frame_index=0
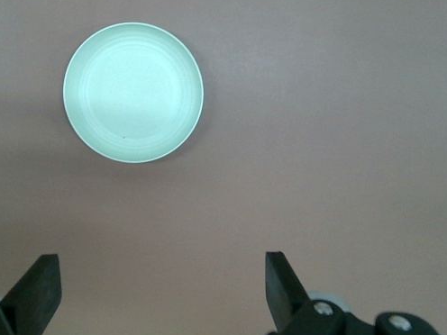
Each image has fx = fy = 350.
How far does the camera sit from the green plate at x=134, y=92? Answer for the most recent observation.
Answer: Around 58.0 centimeters.
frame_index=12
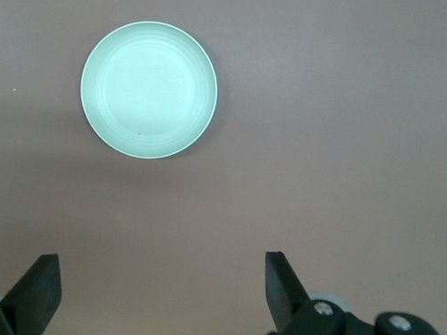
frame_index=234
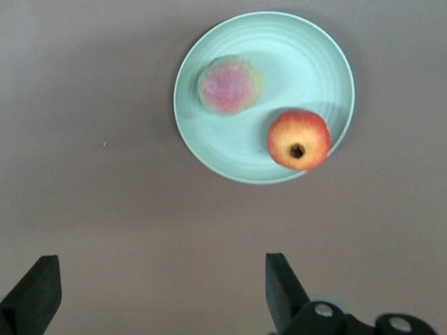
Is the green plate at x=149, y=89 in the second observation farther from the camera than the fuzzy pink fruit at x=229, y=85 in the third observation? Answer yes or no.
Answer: Yes.
